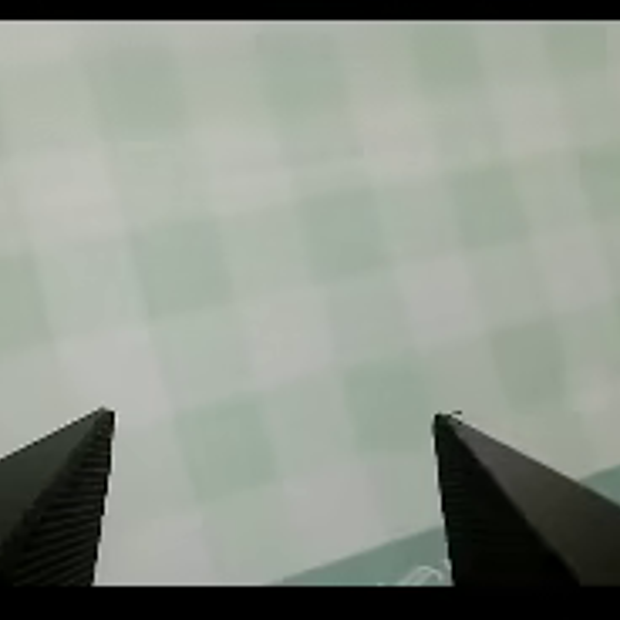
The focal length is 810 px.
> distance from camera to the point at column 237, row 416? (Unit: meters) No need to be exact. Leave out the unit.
0.35
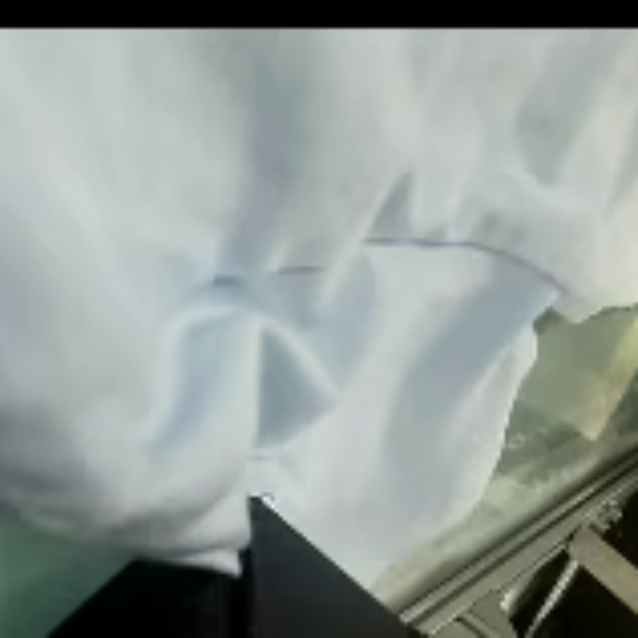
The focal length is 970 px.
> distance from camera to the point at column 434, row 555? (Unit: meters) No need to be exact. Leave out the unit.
0.37
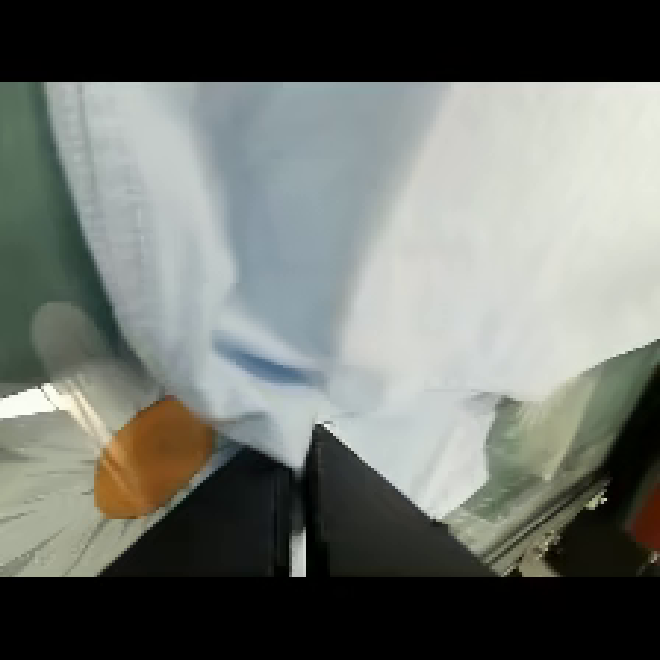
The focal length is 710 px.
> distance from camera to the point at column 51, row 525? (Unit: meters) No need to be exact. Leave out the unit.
0.17
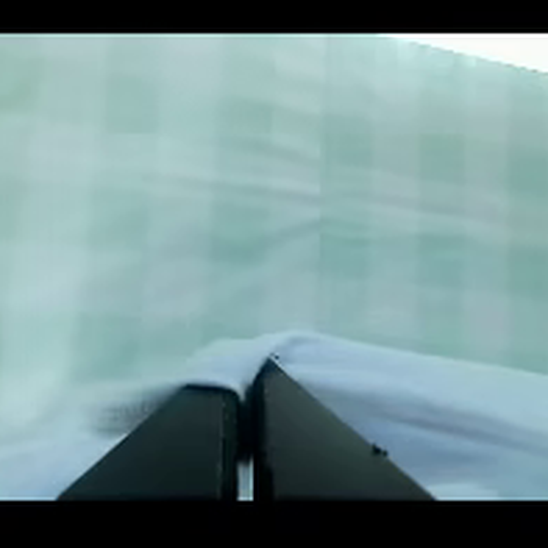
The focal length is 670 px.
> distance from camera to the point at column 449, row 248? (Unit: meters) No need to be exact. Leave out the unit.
0.50
